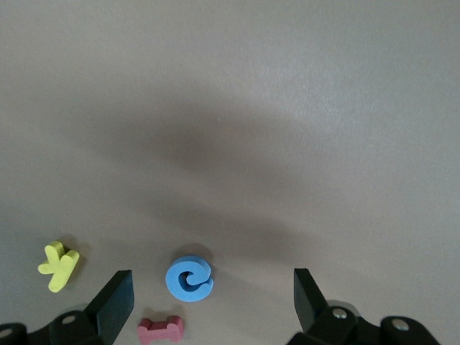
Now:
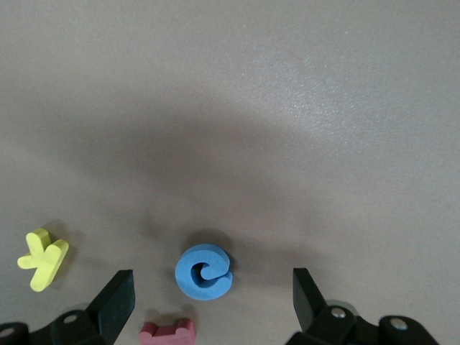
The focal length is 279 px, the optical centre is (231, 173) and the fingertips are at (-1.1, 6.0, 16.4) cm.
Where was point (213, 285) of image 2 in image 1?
[196, 290]
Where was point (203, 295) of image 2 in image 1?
[189, 297]
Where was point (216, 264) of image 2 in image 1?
[199, 272]
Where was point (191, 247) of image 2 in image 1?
[178, 258]
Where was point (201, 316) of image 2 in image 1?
[188, 314]
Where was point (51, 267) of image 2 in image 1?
[65, 273]
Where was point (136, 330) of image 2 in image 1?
[135, 325]
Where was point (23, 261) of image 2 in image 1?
[42, 267]
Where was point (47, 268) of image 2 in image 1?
[62, 274]
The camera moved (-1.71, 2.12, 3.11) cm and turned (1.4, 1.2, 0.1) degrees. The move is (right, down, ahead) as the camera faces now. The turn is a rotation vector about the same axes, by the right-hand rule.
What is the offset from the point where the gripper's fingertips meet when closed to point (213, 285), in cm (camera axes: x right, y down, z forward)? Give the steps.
In image 1: (196, 290)
Lens distortion: small
With the camera's turn undone = (196, 290) rotated by (-1.4, -1.2, -0.1) degrees = (190, 299)
Disparity in x = 190 - 213 = -23 px
Pixels from centre = 190 - 231 = -41 px
Depth = (focal length · move right - pixels from centre · move ahead) / disparity = (279 · (-1.71) - (-41) · 3.11) / (-23) = (-477.09 - (-127.51)) / (-23) = -349.58 / (-23) = 15.2 cm
Right of the camera = (x - centre x) · depth / focal length = (213 - 231) · 15.2 / 279 = -1.0 cm
Down from the camera = (y - centre y) · depth / focal length = (285 - 173) · 15.2 / 279 = 6.1 cm
Offset = (right, down, depth) - fingertips = (-1.0, 6.1, 15.2) - (-1.1, 6.0, 16.4) = (0.1, 0.1, -1.2) cm
Between the fingers? yes
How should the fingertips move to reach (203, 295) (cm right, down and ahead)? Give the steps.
In image 1: (189, 297)
Lens distortion: small
With the camera's turn undone = (189, 297) rotated by (-1.4, -1.2, -0.1) degrees = (183, 306)
Disparity in x = 183 - 203 = -20 px
Pixels from centre = 183 - 231 = -48 px
Depth = (focal length · move right - pixels from centre · move ahead) / disparity = (279 · (-1.71) - (-48) · 3.11) / (-20) = (-477.09 - (-149.28)) / (-20) = -327.81 / (-20) = 16.4 cm
Right of the camera = (x - centre x) · depth / focal length = (203 - 231) · 16.4 / 279 = -1.6 cm
Down from the camera = (y - centre y) · depth / focal length = (295 - 173) · 16.4 / 279 = 7.2 cm
Offset = (right, down, depth) - fingertips = (-1.6, 7.2, 16.4) - (-1.1, 6.0, 16.4) = (-0.5, 1.2, 0.0) cm
Between the fingers? maybe
